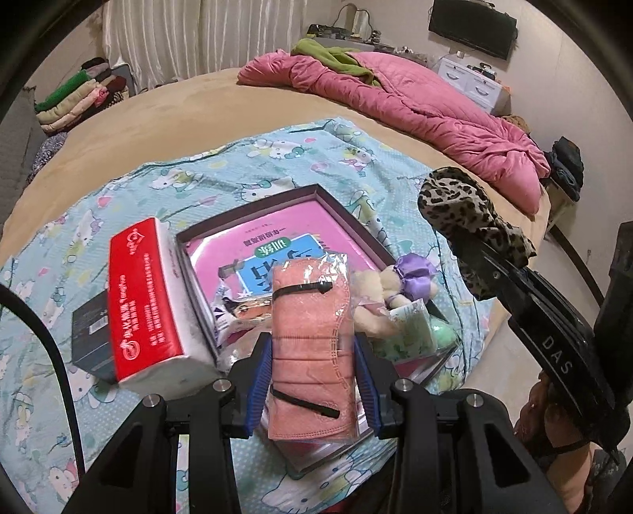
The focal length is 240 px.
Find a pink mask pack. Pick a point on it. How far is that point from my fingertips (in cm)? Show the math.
Where the fingertips would meet: at (313, 340), depth: about 13.1 cm
Pink mask pack: at (311, 398), depth: about 10.1 cm
Ahead = object depth - fingertip depth = 10.1 - 13.1 = -3.0 cm
Right of the fingertips: about -0.1 cm
Down from the fingertips: about 2.1 cm
Distance = sqrt(ahead^2 + right^2 + down^2) = sqrt((-3.0)^2 + (-0.1)^2 + 2.1^2) = 3.7 cm
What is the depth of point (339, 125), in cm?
51.8
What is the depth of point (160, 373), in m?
0.152
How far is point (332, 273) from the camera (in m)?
0.122
